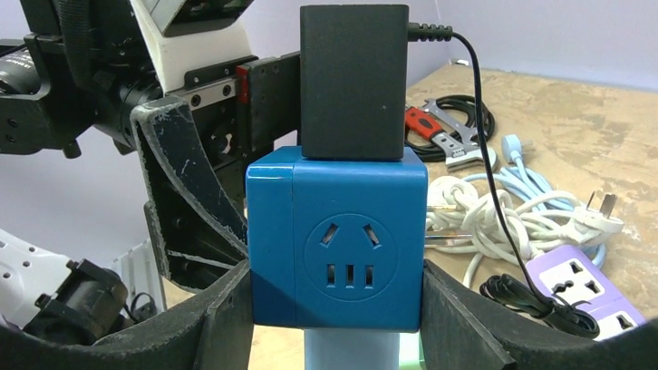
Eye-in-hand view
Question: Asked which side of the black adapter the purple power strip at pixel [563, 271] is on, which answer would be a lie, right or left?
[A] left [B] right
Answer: A

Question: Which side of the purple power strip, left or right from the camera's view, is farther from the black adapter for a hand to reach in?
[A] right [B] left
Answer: A

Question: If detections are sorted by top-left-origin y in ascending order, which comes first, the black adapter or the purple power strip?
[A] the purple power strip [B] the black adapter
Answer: B

